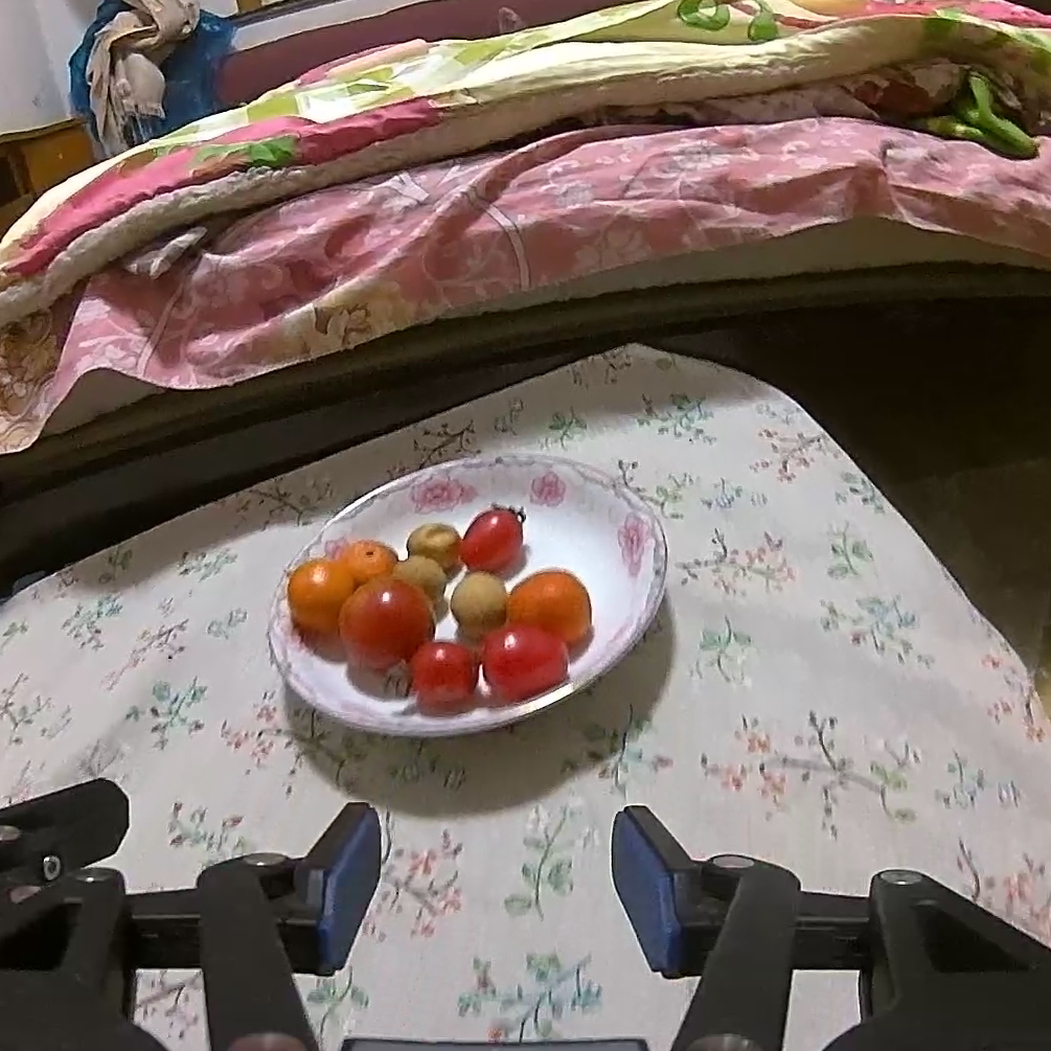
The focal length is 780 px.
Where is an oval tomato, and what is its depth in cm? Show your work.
Pixel: (524, 659)
Edge pixels: (482, 663), (568, 663)
Size in pixels = 568 - 482 = 86 px
Actual size ≈ 3.4 cm
Depth = focal length · actual size / size in pixels = 780 · 3.4 / 86 = 30.8 cm
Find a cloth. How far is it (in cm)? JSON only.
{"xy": [820, 707], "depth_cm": 29.8}
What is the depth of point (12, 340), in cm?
42.8
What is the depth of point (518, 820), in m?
0.29
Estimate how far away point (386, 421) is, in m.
0.48
